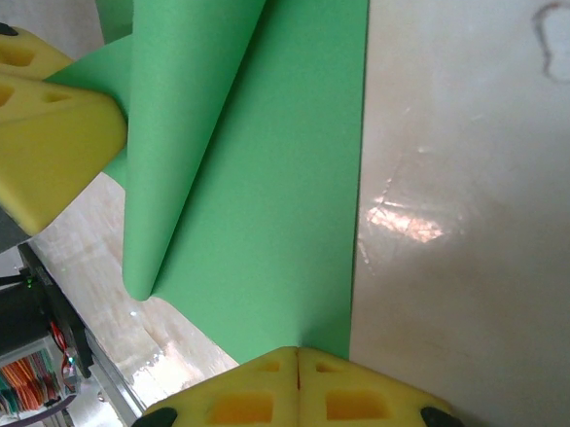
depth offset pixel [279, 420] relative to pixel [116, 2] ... -5.0 centimeters
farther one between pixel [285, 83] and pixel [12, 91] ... Pixel [12, 91]
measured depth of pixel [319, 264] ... 7.6 centimeters
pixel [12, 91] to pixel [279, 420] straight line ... 9.7 centimeters
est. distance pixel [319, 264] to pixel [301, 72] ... 3.6 centimeters
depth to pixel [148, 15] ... 6.0 centimeters
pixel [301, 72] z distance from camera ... 6.5 centimeters
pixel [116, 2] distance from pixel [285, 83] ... 7.3 centimeters
